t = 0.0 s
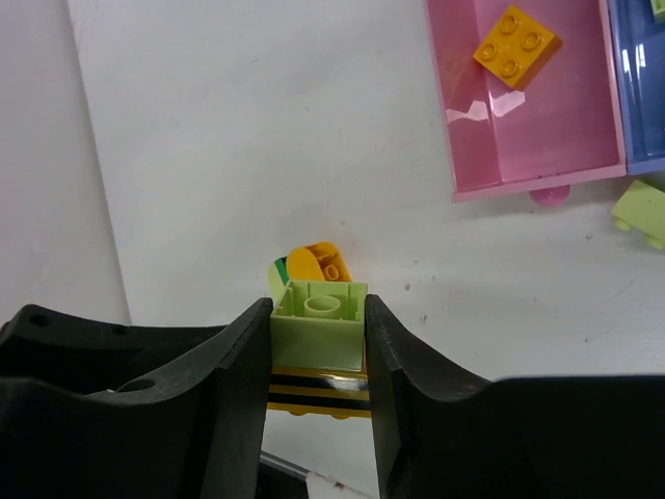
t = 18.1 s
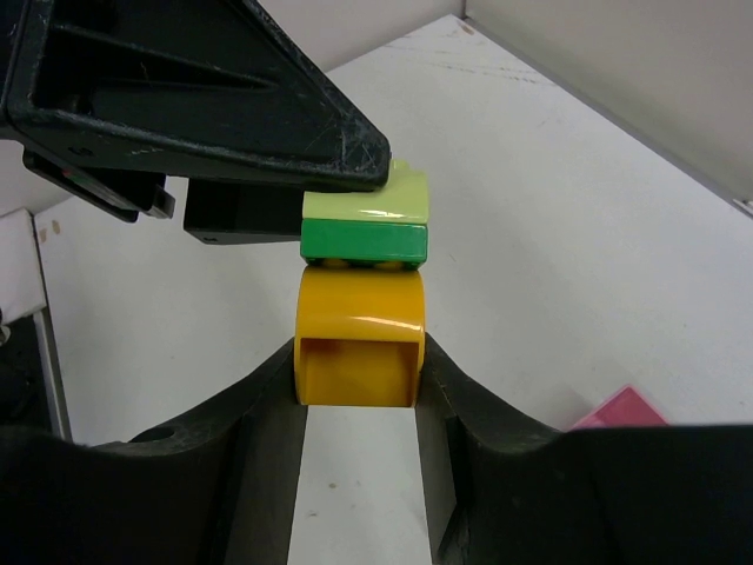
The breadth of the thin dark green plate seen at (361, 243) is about one centimetre.
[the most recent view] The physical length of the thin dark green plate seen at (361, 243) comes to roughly three centimetres.
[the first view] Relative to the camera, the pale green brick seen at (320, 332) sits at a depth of fourteen centimetres.
